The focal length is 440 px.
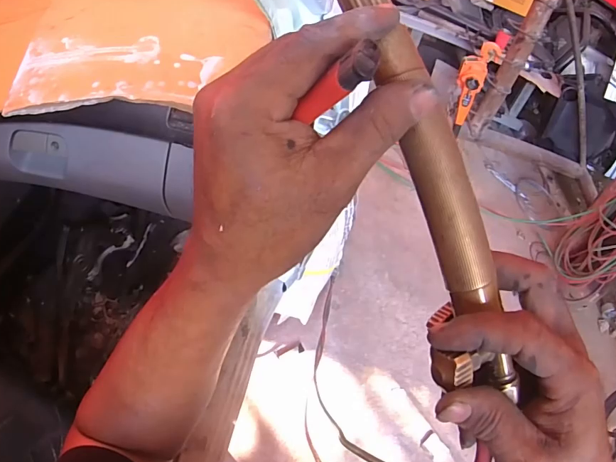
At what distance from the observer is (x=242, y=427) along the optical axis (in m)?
1.393

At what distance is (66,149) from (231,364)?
0.608 metres

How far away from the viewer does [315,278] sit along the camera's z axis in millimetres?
1395

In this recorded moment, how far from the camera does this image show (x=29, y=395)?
1.864ft

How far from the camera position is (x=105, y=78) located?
0.384 m

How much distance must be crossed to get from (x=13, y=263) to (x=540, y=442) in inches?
38.65

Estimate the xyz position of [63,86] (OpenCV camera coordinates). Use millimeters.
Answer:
(-244, -156, 378)

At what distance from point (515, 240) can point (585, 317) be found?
2.194ft

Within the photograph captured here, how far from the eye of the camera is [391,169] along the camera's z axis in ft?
8.057

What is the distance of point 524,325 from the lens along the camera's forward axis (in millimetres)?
173

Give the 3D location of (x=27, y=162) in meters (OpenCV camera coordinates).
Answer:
(-0.408, -0.110, 0.541)

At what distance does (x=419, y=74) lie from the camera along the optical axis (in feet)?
0.619

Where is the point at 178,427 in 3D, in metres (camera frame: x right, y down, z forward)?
(-0.092, 0.145, 0.286)

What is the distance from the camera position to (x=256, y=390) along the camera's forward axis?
1.482m

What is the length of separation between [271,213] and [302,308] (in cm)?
139.0

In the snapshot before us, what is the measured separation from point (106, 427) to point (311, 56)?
281 millimetres

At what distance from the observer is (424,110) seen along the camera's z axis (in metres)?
0.179
